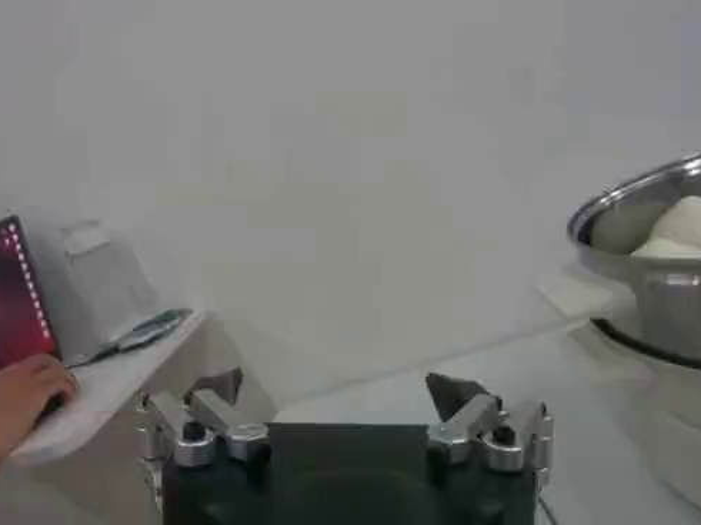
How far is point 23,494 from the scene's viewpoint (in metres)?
0.87

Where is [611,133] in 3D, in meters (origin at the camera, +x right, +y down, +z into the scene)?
(0.340, -0.169, 0.642)

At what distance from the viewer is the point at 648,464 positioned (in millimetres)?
427

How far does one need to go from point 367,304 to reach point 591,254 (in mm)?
409

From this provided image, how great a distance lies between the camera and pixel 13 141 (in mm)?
712

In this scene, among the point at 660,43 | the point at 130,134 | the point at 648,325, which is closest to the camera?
the point at 648,325

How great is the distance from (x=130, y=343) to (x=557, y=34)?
70.9 cm

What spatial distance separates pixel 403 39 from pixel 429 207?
9.01 inches

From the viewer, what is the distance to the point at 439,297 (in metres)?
0.72

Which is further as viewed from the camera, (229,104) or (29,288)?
(29,288)

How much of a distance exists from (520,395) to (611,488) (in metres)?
0.17

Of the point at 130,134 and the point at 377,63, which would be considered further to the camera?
the point at 130,134

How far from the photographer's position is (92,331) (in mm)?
789

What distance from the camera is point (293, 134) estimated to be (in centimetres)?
67.5

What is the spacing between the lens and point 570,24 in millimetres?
609

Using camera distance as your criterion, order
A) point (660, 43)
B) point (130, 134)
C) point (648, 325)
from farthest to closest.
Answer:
point (130, 134) → point (660, 43) → point (648, 325)

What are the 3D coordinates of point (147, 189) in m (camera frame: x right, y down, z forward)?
(-0.319, -0.116, 0.715)

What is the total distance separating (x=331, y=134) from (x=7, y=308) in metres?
0.60

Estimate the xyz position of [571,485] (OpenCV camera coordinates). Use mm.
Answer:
(200, 203, 442)

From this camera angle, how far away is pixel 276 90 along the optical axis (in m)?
0.66

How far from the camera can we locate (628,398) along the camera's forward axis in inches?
15.69

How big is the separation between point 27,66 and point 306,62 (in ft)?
1.43

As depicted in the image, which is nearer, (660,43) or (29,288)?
(660,43)
